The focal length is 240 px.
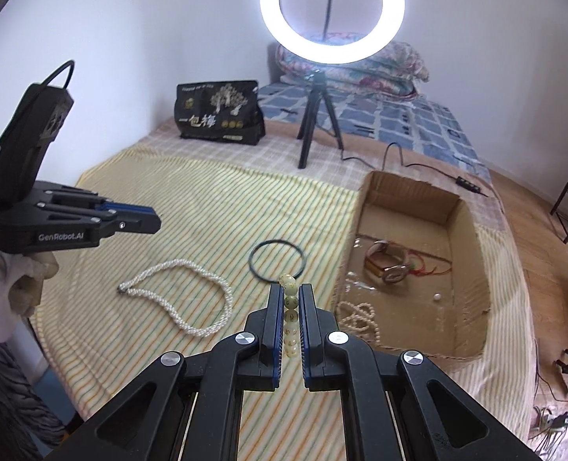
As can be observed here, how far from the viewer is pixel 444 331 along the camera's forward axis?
21.8 centimetres

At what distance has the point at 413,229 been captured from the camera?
33.3 centimetres

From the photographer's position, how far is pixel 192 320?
245mm

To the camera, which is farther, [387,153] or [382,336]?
[387,153]

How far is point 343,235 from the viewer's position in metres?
0.333

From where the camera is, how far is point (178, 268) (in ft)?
0.961

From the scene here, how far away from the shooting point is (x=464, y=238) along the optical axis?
0.273 metres

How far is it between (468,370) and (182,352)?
0.325 meters

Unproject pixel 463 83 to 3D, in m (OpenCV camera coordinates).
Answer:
(1.132, -0.936, 0.999)

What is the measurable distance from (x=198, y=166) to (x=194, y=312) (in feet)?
1.034

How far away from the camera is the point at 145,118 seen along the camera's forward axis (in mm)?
573

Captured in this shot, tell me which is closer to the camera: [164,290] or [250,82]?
[164,290]

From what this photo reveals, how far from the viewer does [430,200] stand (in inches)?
13.01

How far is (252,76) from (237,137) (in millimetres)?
676

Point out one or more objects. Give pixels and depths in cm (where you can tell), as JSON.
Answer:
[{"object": "cable", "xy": [431, 167]}, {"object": "small pearl bracelet", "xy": [358, 315]}, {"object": "pale yellow bead bracelet", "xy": [289, 301]}, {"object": "box", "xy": [467, 242], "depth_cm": 26.5}, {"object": "watch", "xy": [390, 268], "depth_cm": 25.8}, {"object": "dark ring bangle", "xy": [277, 260]}]

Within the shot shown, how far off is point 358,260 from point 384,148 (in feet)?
1.228

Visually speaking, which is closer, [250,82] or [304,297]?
[304,297]

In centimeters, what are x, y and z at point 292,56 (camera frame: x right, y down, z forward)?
(3.6, -84.8, 96.3)
